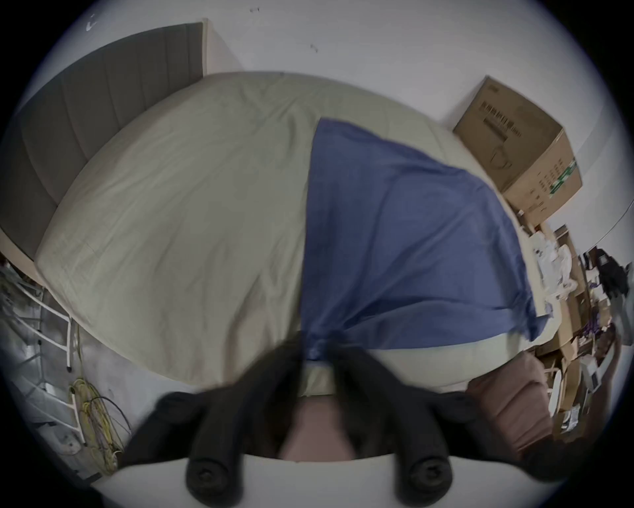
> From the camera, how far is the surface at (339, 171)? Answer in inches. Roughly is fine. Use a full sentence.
The range from the camera to the surface at (339, 171) is 11 in.
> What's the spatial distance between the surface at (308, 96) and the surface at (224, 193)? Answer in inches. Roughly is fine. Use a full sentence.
A straight line from the surface at (308, 96) to the surface at (224, 193) would be 19 in long.
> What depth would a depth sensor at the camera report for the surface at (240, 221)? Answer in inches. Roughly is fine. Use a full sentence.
From the lens, the surface at (240, 221) is about 8 in away.
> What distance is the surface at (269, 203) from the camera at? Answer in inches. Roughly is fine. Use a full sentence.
From the lens, the surface at (269, 203) is about 9 in away.
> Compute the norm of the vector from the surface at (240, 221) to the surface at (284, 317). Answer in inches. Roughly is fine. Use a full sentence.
The distance of the surface at (240, 221) from the surface at (284, 317) is about 5 in.
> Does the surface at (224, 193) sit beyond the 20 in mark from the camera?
No
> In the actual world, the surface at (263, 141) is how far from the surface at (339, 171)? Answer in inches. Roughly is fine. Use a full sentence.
A string stretched from the surface at (263, 141) to the surface at (339, 171) would measure 6 in.
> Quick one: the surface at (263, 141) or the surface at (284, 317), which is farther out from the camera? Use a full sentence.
Ranking the surface at (284, 317) and the surface at (263, 141) by depth, the farther comes out as the surface at (263, 141).
